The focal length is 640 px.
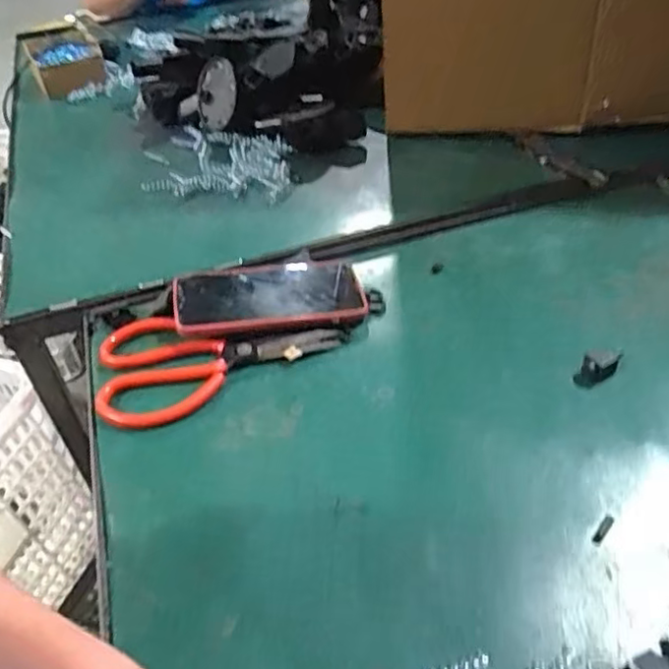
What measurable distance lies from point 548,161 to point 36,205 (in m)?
0.590

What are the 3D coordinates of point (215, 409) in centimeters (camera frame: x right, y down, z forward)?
(-9.0, 5.7, 48.3)

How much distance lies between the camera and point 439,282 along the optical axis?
585 mm

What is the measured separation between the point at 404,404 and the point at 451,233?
216 millimetres

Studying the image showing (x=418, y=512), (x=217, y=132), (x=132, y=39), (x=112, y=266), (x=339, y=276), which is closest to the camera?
(x=418, y=512)

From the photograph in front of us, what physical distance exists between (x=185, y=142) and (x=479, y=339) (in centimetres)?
51.5

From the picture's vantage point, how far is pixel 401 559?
1.287 feet

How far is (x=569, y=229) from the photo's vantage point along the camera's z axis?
0.621 meters

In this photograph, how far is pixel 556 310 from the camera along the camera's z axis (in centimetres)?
54.8

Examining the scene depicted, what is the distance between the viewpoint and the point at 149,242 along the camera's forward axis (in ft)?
2.199

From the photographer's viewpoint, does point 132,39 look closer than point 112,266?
No

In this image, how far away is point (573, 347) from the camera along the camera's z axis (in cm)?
51.2

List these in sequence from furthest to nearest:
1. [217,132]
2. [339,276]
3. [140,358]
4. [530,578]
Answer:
[217,132] > [339,276] > [140,358] > [530,578]

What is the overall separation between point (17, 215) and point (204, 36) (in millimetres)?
376

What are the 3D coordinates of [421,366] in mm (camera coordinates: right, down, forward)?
(70, 26, 513)

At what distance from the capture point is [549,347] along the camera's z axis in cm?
51.4

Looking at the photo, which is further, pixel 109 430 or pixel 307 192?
pixel 307 192

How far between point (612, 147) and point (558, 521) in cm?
47.3

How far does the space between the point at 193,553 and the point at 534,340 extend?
1.018 feet

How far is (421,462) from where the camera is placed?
0.449 meters

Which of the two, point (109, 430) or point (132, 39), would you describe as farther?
point (132, 39)

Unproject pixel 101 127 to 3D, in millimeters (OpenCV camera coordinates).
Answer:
(-335, -298, 919)

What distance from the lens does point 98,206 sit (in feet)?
2.418
